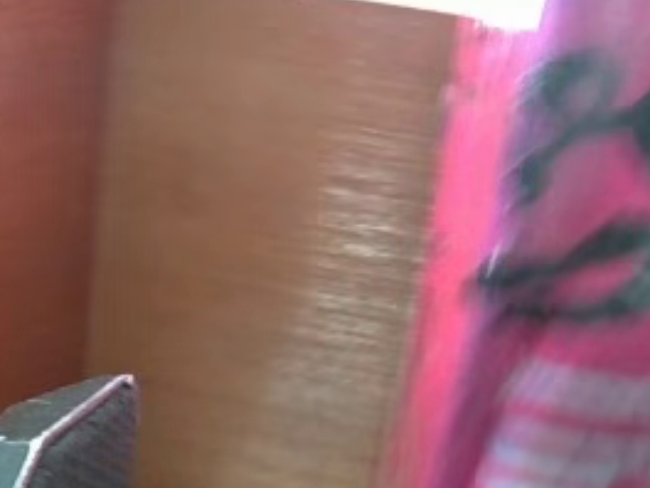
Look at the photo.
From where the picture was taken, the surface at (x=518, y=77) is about 3.2 inches away.
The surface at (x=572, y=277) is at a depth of 3.1 inches.
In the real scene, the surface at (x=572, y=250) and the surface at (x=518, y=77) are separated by 0.6 inches, point to point.
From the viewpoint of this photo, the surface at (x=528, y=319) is 3.2 inches away.
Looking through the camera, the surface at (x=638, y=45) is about 3.0 inches away.
